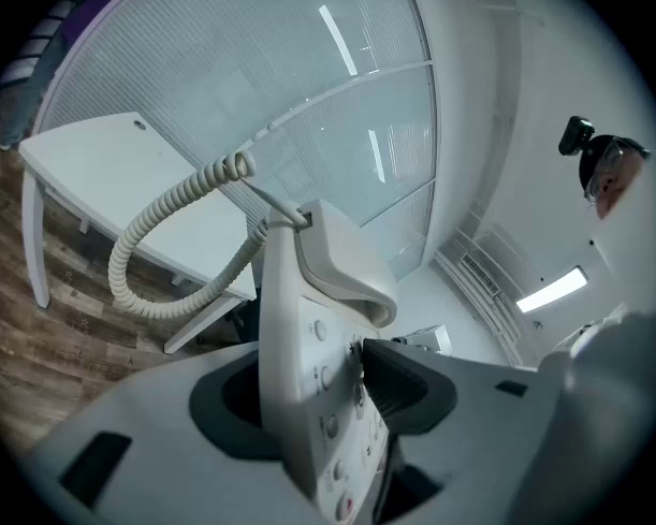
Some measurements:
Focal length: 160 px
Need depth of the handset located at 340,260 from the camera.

3.1 in.

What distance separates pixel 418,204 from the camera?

60.0 in.

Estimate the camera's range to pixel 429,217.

71.2 in.

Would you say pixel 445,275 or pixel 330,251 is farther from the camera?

Pixel 445,275.

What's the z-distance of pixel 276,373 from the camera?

2.0 in.

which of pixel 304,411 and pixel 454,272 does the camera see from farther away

Pixel 454,272.

